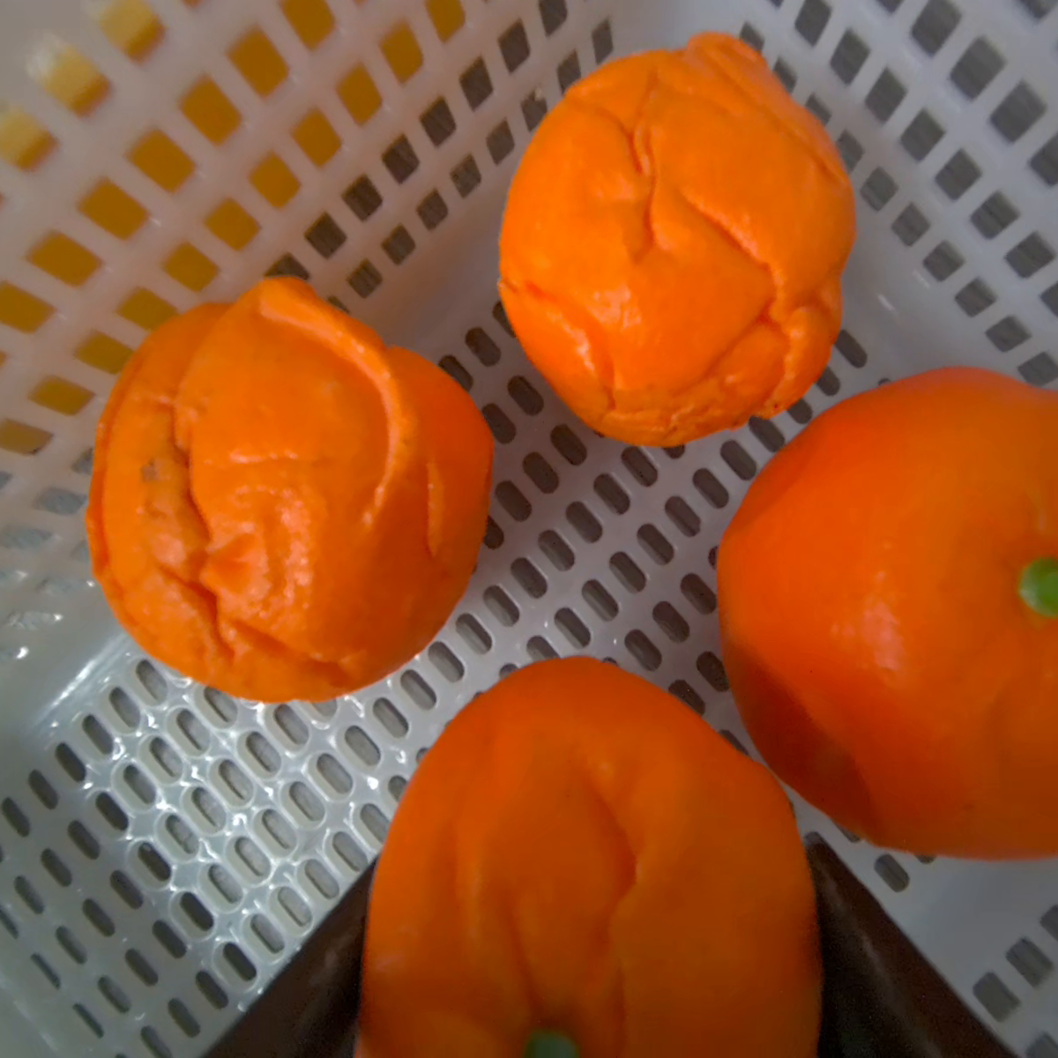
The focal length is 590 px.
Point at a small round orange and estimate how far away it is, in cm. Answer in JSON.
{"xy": [294, 453], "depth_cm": 9.1}
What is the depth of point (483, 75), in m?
0.120
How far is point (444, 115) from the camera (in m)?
0.124
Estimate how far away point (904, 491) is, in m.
0.084
